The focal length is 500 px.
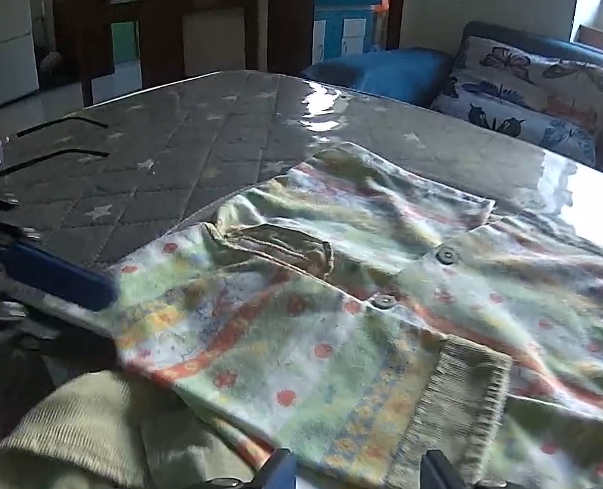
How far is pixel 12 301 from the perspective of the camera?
160mm

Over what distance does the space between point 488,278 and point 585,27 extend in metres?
2.13

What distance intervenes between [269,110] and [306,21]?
2.43 metres

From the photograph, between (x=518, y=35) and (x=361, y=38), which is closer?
(x=518, y=35)

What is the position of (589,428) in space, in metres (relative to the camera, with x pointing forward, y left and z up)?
(0.184, -0.128, -0.078)

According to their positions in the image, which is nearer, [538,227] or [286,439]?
[286,439]

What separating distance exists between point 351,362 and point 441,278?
0.11m

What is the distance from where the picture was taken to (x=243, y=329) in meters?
0.24

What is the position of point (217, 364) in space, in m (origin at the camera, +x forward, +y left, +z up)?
(0.218, 0.038, -0.053)

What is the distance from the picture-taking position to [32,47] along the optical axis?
3.90m

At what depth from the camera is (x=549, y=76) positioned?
62.87 inches

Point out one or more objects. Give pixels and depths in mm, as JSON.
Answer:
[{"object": "beige ribbed garment", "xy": [88, 433], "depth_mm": 175}, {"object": "ribbed cuff", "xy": [458, 405], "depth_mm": 205}]

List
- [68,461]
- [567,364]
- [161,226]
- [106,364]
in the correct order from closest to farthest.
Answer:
1. [68,461]
2. [106,364]
3. [567,364]
4. [161,226]

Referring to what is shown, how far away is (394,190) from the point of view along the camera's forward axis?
425 mm

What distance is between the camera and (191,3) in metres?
2.67

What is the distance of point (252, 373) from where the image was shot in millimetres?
214

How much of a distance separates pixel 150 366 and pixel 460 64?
1.92m

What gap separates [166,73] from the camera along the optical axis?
323.5 centimetres
